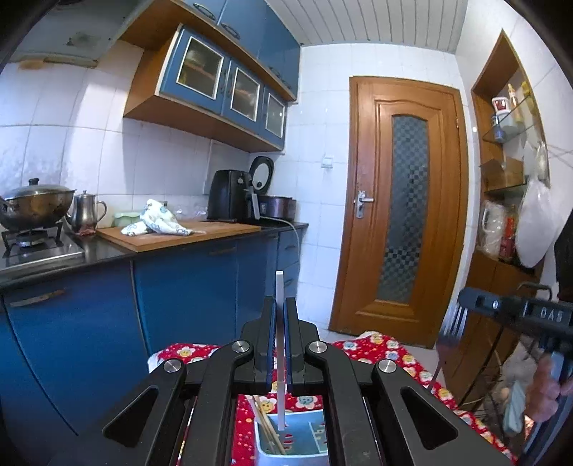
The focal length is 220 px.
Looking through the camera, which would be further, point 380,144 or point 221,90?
point 380,144

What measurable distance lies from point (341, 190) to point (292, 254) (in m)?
0.55

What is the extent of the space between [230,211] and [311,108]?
3.364ft

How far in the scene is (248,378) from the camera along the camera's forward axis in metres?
0.07

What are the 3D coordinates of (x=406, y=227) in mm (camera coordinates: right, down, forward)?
(810, -117, 1270)

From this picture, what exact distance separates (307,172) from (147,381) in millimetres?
1585

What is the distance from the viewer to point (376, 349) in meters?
0.48

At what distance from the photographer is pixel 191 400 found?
61 millimetres

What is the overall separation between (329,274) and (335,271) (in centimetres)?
5.2

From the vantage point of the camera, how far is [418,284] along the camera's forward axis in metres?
1.28

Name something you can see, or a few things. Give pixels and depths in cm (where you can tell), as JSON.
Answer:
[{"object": "steel kettle", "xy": [85, 212]}, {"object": "lidded wok", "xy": [34, 204]}, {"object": "wooden door", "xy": [404, 212], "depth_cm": 125.9}, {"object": "chopping board", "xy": [173, 239], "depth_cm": 55.3}, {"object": "air fryer", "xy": [229, 195], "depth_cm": 110.8}]

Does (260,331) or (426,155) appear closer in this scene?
(260,331)

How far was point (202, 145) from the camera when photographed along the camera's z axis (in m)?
1.21

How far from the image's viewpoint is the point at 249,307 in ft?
3.44

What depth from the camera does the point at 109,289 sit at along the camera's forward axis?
0.41 metres

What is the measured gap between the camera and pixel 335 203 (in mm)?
1468

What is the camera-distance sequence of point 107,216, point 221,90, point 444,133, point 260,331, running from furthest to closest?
point 444,133, point 221,90, point 107,216, point 260,331

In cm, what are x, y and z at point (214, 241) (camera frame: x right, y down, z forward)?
(-23.6, -1.5, 75.3)
